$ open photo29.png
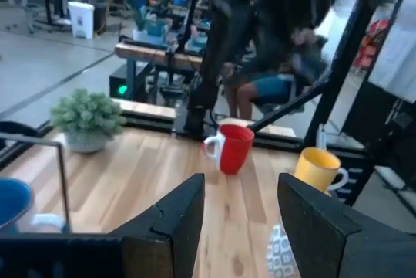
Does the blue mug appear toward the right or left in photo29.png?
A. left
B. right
A.
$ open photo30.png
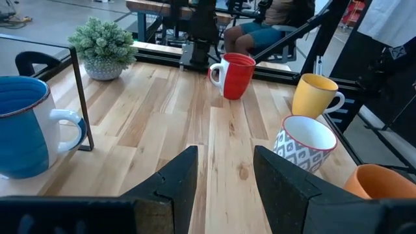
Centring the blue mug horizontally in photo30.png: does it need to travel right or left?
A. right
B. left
A.
